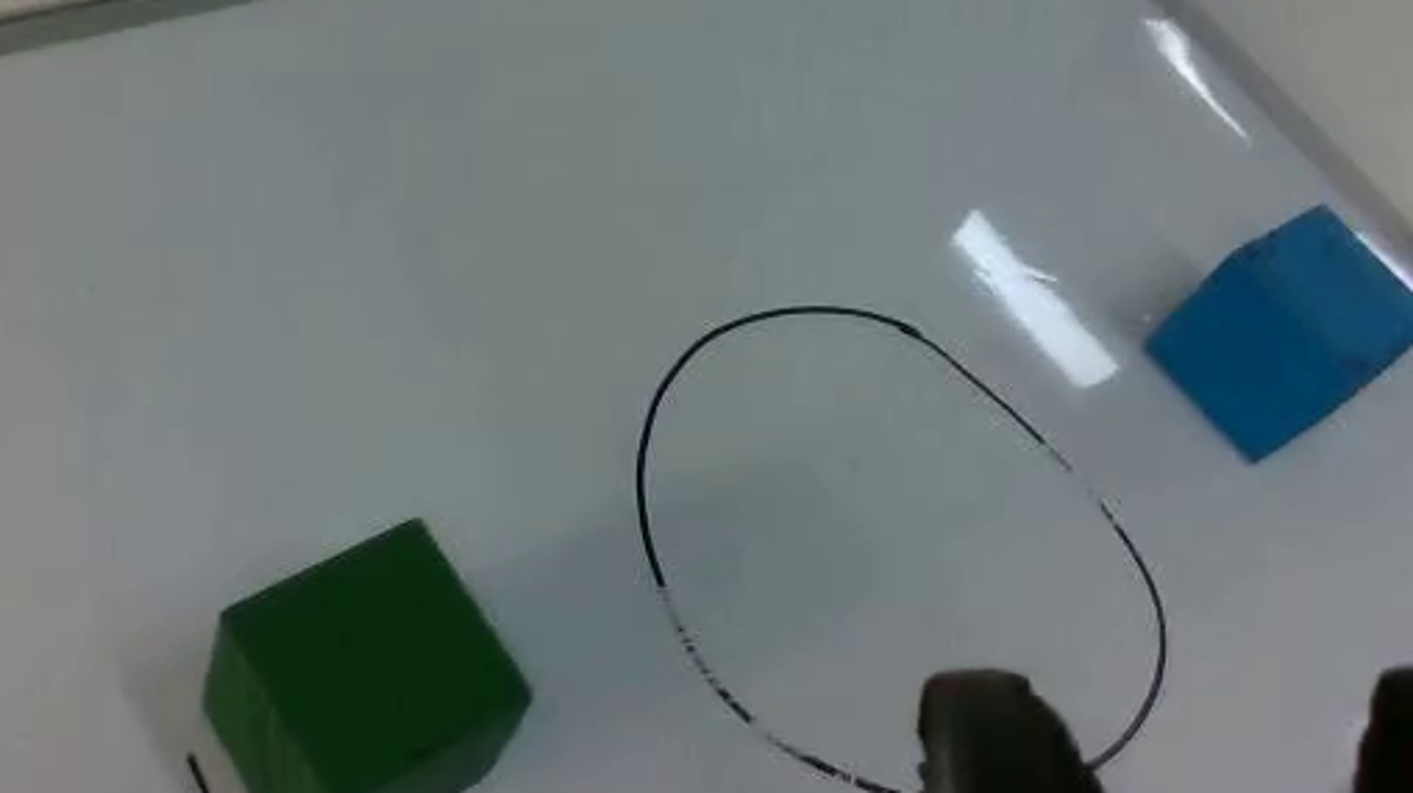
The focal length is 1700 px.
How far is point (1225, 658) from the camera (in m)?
0.467
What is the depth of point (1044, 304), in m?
0.533
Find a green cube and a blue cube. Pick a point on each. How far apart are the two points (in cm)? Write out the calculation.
Green cube: pixel (365, 697), depth ≈ 34.0 cm
Blue cube: pixel (1297, 321), depth ≈ 48.3 cm
Difference in the image plane ≈ 25.9 cm
Depth difference = 48.3 − 34.0 = 14.3 cm
Distance = √(difference in the image plane² + depth difference²) = √(25.9² + 14.3²) = 29.6 cm
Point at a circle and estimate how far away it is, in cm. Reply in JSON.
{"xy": [860, 524], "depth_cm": 46.2}
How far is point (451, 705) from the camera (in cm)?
34.3
